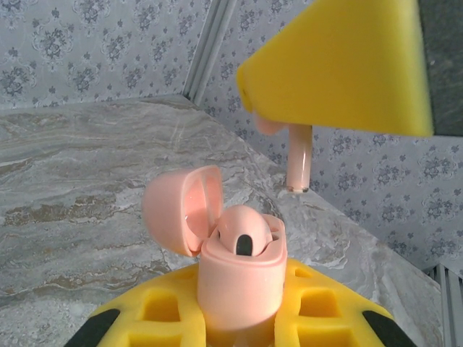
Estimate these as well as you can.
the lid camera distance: 2.3 inches
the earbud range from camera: 2.4 inches
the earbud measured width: 0.5 inches
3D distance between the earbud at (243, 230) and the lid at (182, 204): 0.6 inches
